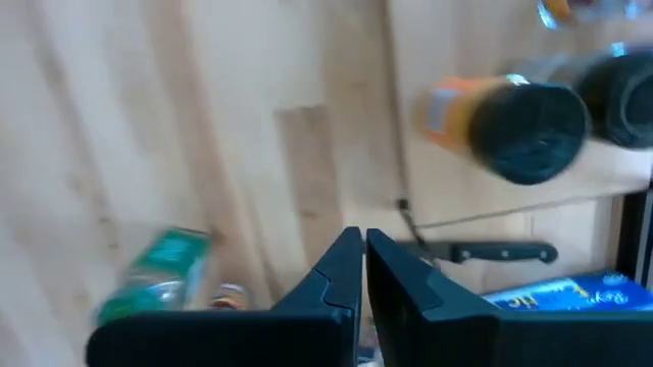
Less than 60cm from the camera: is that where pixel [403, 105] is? Yes.
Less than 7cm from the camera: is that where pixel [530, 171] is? No.
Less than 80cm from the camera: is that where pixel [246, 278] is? Yes.
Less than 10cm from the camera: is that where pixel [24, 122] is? No.
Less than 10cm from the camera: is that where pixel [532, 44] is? No.
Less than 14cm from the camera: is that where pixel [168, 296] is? No.
